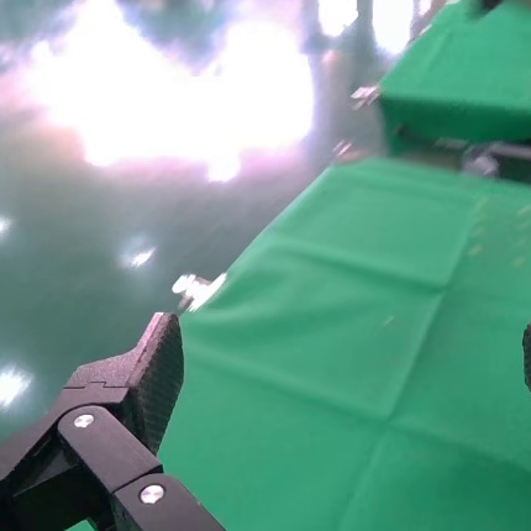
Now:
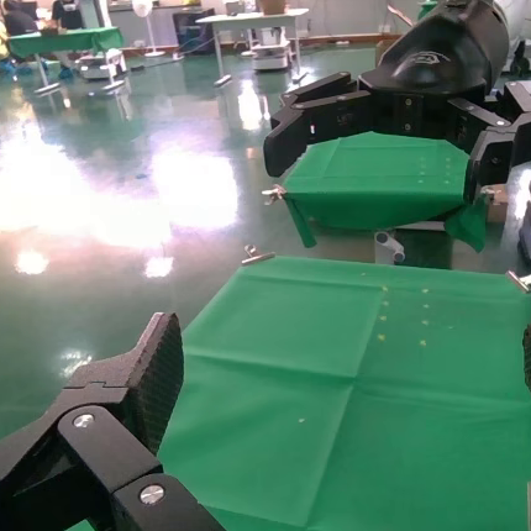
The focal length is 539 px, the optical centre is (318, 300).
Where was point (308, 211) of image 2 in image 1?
[401, 116]
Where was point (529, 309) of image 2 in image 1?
out of view
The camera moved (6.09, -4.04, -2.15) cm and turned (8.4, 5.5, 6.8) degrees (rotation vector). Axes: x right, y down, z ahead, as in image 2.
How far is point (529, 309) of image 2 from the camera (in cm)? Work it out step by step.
Match in image 1: out of view, so can't triangulate
Depth by eye ≈ 105.6 cm
